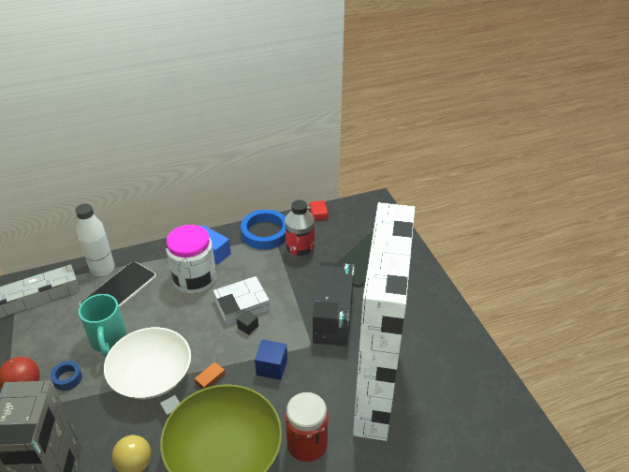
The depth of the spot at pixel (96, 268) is 1.26 meters.
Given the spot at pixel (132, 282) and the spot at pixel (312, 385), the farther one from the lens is the spot at pixel (132, 282).
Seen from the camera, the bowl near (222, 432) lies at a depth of 1.02 meters.
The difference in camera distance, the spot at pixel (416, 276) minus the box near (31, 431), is 0.45 meters.
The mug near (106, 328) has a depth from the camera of 1.10 meters.
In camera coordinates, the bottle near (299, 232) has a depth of 1.25 meters.
